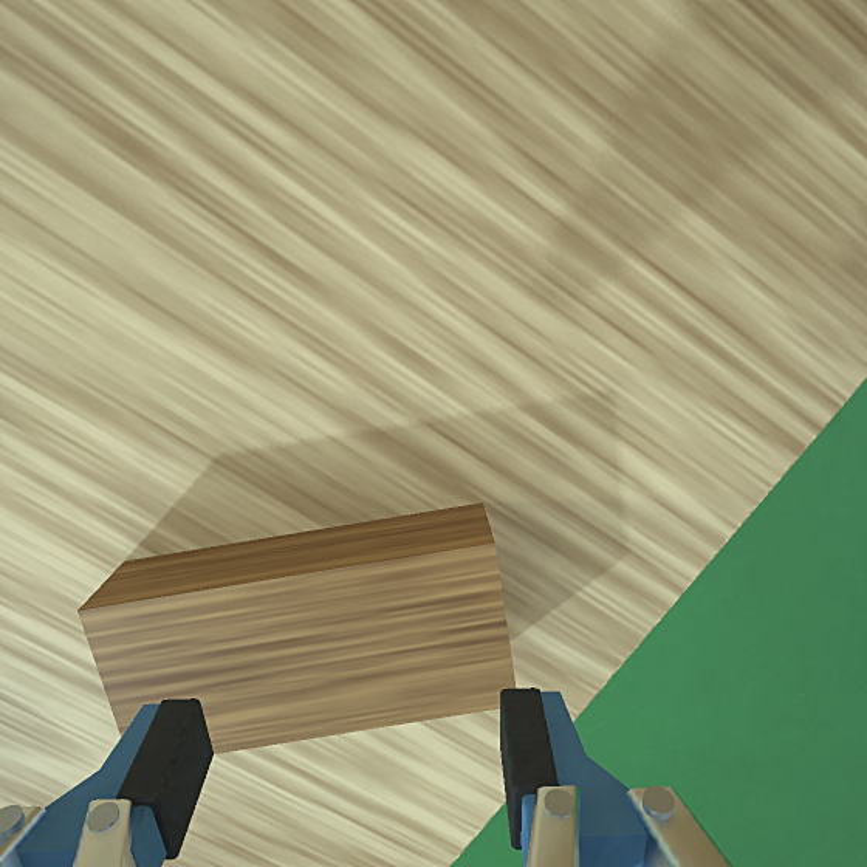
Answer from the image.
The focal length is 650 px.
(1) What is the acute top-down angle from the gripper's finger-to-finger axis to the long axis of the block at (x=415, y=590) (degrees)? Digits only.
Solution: 7
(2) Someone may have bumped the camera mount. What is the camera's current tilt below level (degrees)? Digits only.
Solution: 75
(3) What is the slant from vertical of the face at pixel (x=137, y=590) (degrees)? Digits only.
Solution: 0
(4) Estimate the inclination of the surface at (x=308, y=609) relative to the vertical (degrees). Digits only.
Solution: 90
